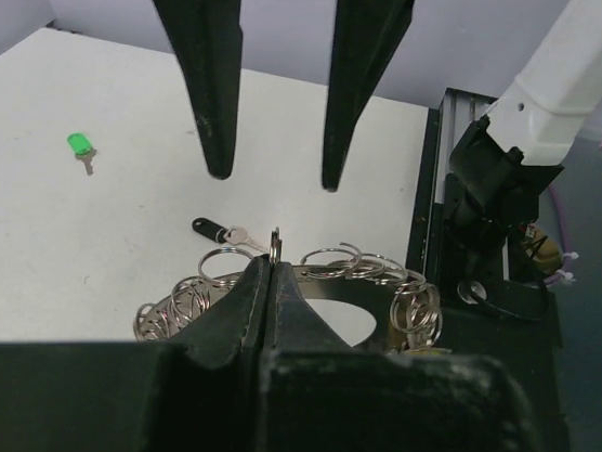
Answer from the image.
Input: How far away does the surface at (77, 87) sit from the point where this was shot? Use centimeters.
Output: 63.8
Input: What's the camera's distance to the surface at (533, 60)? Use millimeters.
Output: 344
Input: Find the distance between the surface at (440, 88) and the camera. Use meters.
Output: 0.691
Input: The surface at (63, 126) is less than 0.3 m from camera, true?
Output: No.
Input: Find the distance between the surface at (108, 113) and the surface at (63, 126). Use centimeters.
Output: 6.4
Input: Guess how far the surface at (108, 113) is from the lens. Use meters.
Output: 0.603
